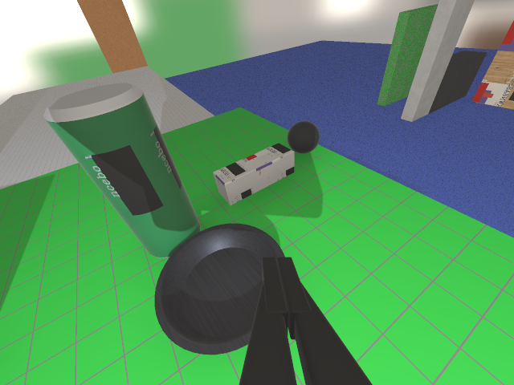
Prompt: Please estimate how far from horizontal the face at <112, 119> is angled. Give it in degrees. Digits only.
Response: 90

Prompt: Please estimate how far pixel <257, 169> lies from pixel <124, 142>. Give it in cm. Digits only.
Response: 13

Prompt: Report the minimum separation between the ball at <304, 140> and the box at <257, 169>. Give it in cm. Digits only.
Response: 2

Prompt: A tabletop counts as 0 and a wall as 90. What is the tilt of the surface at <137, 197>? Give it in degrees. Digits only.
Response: 90

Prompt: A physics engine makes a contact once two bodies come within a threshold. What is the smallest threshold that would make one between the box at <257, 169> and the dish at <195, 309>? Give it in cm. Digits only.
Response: 4

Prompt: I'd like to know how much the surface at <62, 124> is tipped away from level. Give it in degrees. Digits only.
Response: 89

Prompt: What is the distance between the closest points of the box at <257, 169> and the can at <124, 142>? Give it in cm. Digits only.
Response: 4

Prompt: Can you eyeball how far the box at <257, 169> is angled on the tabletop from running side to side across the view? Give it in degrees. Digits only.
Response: 34

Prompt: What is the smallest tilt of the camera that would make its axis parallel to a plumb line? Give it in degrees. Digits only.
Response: 49

